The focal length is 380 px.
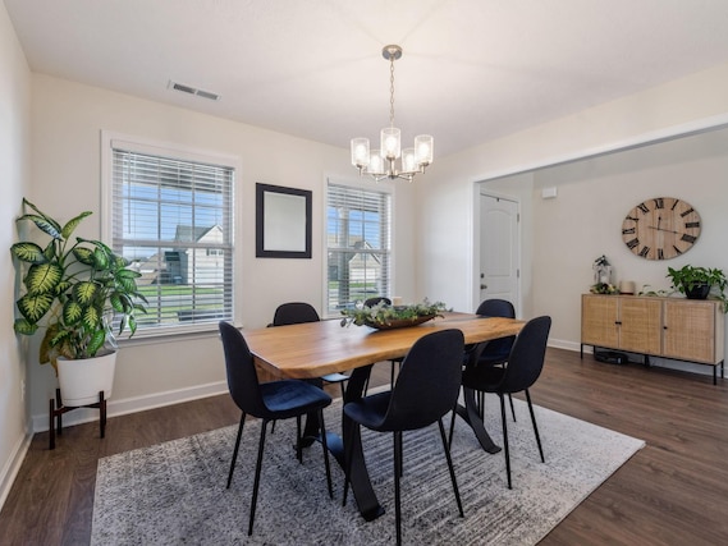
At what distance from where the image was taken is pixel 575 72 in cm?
270

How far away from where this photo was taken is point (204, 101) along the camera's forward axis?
328cm

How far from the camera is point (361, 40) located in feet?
7.79

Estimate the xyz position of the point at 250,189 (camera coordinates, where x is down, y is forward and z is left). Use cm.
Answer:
(-83, 379, 113)

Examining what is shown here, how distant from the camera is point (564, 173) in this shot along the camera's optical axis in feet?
17.5

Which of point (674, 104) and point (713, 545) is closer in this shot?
point (713, 545)

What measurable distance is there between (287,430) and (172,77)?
277cm

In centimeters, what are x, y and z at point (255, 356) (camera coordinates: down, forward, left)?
(39, 177, 50)

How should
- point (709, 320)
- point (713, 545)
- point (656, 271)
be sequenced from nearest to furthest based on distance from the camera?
point (713, 545), point (709, 320), point (656, 271)

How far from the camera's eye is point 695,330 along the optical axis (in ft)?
12.4

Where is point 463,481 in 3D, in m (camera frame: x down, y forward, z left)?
(1.15, 2.06, -0.55)

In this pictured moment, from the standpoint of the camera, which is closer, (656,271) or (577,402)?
(577,402)

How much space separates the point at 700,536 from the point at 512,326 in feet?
4.26

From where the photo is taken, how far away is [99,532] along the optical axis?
1729mm

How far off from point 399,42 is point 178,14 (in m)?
1.30

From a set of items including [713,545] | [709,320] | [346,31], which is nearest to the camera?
[713,545]

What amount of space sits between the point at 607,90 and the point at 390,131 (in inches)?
77.0

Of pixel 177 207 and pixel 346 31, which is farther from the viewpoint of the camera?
pixel 177 207

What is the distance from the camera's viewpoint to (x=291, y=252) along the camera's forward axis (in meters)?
4.06

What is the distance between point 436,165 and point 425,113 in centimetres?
146

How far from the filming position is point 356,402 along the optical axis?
1.98 m

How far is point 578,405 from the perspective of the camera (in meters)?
3.14

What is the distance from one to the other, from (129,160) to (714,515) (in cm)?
446
